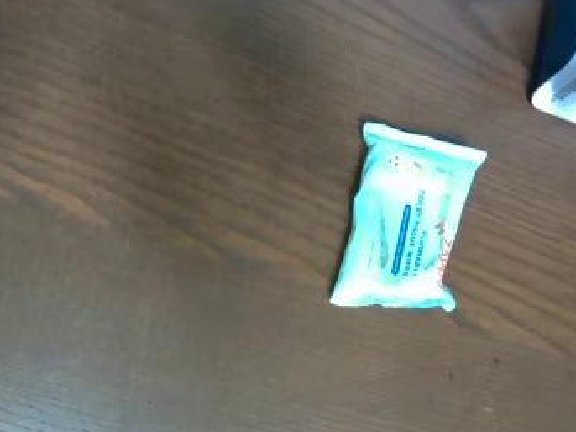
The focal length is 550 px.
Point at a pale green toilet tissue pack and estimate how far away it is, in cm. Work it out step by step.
Position in the image: (422, 168)
Endpoints: (393, 307), (425, 137)
Apparent size = √((425 − 393)² + (307 − 137)²) = 173 px
Real size ≈ 12.1 cm
Depth = focal length × real size / apparent size = 550 × 12.1 / 173 = 38.5 cm
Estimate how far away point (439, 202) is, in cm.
36.3
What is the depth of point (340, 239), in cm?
38.5
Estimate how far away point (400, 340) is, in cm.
39.0
